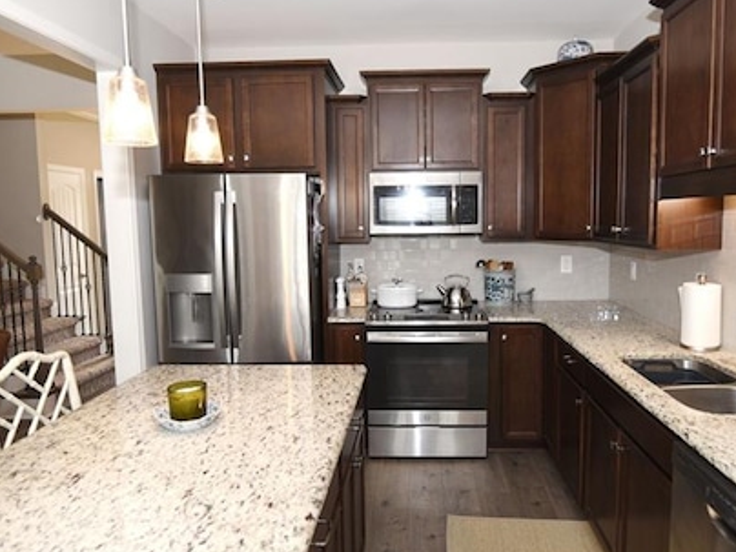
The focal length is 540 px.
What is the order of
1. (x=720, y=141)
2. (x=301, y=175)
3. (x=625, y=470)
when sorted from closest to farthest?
(x=720, y=141) < (x=625, y=470) < (x=301, y=175)

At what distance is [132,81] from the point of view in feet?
4.77

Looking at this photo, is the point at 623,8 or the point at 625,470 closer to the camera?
the point at 625,470

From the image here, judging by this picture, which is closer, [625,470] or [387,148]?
[625,470]

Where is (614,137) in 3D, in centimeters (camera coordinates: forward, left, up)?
(276, -131, 73)

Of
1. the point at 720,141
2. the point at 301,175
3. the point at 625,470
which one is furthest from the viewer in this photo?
the point at 301,175

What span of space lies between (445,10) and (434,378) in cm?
219

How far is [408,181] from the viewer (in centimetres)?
351

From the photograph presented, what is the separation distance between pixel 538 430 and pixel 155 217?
266cm

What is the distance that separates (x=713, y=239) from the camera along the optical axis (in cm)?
234

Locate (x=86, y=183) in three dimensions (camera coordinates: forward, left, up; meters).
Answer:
(6.70, 3.37, 1.13)

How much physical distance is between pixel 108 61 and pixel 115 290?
1.24 m

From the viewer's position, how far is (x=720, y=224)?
7.62ft

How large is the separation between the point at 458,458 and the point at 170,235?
2.21 m

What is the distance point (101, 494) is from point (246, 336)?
75.4 inches

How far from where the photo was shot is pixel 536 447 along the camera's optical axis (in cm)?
345

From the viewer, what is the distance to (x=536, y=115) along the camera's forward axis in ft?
11.0

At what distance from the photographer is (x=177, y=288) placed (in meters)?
3.20

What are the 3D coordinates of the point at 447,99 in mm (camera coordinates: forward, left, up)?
(3453, -522, 1152)

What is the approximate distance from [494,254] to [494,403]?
3.57 feet

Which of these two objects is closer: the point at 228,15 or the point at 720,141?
the point at 720,141

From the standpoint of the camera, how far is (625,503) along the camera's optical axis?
2.04m

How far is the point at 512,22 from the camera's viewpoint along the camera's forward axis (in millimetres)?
3263
